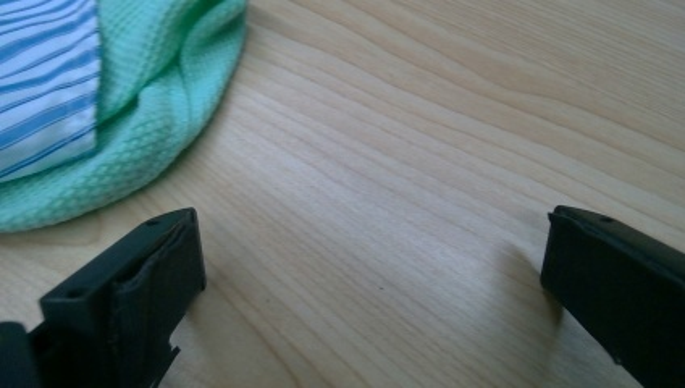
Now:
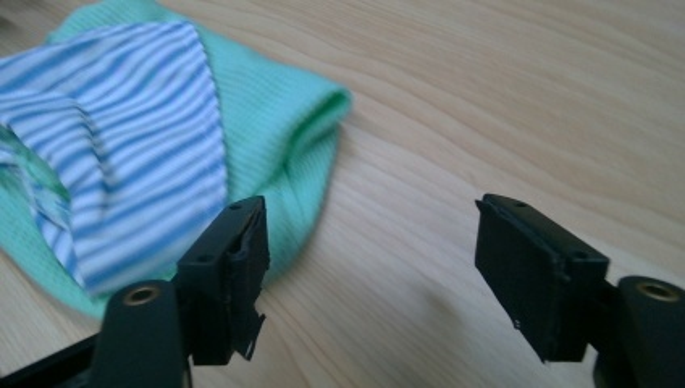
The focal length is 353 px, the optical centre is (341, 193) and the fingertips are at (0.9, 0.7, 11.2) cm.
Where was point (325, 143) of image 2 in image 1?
[227, 40]
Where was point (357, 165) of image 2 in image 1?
[265, 67]
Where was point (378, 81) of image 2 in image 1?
out of view
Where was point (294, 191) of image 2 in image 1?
[187, 91]
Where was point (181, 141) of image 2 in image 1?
[44, 30]
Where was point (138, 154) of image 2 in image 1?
out of view
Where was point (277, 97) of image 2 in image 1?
out of view
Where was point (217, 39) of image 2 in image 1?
out of view
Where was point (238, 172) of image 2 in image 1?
[116, 67]
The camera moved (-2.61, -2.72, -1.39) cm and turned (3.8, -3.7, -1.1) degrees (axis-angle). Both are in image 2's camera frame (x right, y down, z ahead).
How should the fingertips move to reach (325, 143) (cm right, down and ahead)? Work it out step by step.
Match in image 1: (227, 40)
Lens distortion: small
Corrected for the turn = (227, 40) rotated by (-3.8, 3.7, 1.1) degrees = (257, 68)
Shift in y = 68 - 143 = -75 px
Pixels from centre = 68 - 193 = -125 px
Depth = (focal length * move down - pixels from centre * move ahead) / shift = (353 * (-2.72) - (-125) * (-1.39)) / (-75) = (-960.16 - 173.75) / (-75) = -1133.91 / (-75) = 15.1 cm
Right of the camera = (x - centre x) * depth / focal length = (325 - 341) * 15.1 / 353 = -0.7 cm
Down from the camera = (y - centre y) * depth / focal length = (143 - 193) * 15.1 / 353 = -2.1 cm
From the fingertips = (right, down, depth) - fingertips = (-0.7, -2.1, 15.1) - (0.9, 0.7, 11.2) = (-1.6, -2.8, 3.9) cm
Between the fingers? no
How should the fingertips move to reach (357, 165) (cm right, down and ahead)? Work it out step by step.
Match in image 1: (265, 67)
Lens distortion: small
Corrected for the turn = (265, 67) rotated by (-3.8, 3.7, 1.1) degrees = (292, 93)
Shift in y = 93 - 165 = -72 px
Pixels from centre = 93 - 193 = -100 px
Depth = (focal length * move down - pixels from centre * move ahead) / shift = (353 * (-2.72) - (-100) * (-1.39)) / (-72) = (-960.16 - 139) / (-72) = -1099.16 / (-72) = 15.3 cm
Right of the camera = (x - centre x) * depth / focal length = (357 - 341) * 15.3 / 353 = 0.7 cm
Down from the camera = (y - centre y) * depth / focal length = (165 - 193) * 15.3 / 353 = -1.2 cm
From the fingertips = (right, down, depth) - fingertips = (0.7, -1.2, 15.3) - (0.9, 0.7, 11.2) = (-0.2, -1.9, 4.1) cm
Between the fingers? no
